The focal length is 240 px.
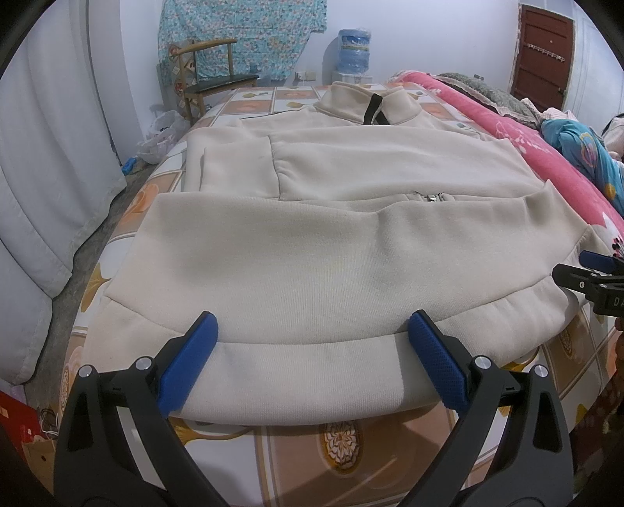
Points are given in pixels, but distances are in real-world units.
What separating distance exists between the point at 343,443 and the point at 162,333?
110 millimetres

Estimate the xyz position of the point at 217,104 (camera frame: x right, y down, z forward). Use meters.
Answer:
(-0.222, -0.329, 0.447)

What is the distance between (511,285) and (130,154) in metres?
2.146

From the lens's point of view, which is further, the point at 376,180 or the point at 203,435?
the point at 376,180

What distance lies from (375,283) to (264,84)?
217.1 centimetres

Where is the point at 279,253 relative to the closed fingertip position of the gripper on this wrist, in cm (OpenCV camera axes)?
(-2.0, -3.1, 1.0)

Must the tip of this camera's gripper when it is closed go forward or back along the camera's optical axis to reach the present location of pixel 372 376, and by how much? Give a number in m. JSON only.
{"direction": "back", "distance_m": 0.034}

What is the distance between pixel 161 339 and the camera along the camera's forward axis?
0.325 ft

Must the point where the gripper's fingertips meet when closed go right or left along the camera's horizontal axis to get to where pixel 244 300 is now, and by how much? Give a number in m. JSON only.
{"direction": "left", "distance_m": 0.037}

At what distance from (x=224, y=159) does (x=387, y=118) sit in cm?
25.0

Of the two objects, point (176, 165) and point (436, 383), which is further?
point (176, 165)

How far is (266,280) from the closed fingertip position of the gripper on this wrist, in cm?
3.2

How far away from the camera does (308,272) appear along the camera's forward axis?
13.6 cm

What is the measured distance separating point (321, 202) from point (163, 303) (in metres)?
0.124

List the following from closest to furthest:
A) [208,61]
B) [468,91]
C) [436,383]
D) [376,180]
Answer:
[436,383] → [376,180] → [468,91] → [208,61]

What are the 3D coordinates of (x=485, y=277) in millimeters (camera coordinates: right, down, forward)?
(109, 19, 124)

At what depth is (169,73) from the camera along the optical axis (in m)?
1.357

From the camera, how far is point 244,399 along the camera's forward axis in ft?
0.286

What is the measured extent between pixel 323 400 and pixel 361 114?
0.347 metres

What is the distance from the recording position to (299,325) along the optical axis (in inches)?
4.55

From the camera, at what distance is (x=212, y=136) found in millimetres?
241

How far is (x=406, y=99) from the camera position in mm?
318

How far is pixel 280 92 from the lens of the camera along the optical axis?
1.688 ft

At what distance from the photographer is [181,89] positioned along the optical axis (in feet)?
4.351

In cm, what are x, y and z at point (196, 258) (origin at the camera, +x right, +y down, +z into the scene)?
(-7.2, 0.7, 13.4)

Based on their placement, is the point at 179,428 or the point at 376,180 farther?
the point at 376,180

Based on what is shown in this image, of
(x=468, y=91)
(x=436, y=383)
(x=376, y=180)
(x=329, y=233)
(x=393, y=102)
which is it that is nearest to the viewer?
(x=436, y=383)
